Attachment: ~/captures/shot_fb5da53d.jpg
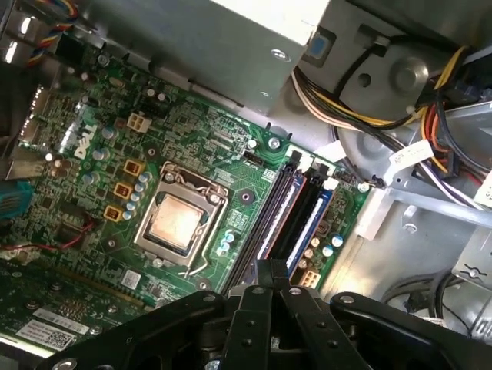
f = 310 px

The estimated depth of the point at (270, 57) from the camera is 9cm.
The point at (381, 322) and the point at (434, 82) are 17cm apart.
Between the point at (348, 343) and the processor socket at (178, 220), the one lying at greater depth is the processor socket at (178, 220).
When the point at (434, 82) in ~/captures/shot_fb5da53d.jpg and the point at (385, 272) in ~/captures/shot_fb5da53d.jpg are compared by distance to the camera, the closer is the point at (434, 82) in ~/captures/shot_fb5da53d.jpg.
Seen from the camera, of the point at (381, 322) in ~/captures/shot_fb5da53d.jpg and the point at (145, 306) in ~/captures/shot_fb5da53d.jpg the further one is the point at (145, 306) in ~/captures/shot_fb5da53d.jpg.
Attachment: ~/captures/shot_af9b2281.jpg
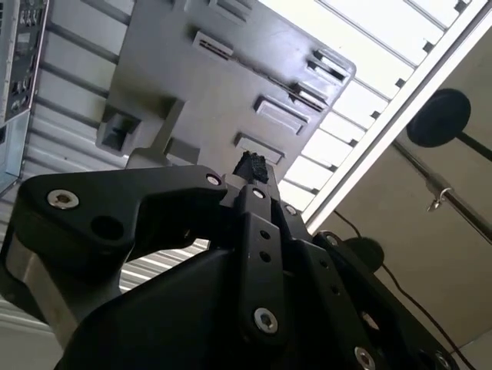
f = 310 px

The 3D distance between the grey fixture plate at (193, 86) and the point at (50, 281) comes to 28cm.
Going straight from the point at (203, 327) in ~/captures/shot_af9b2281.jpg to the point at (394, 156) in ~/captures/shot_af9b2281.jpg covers 138cm.
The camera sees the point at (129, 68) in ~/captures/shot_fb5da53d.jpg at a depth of 21cm.
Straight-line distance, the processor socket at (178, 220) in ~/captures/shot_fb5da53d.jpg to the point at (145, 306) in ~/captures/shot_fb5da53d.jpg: 7cm.
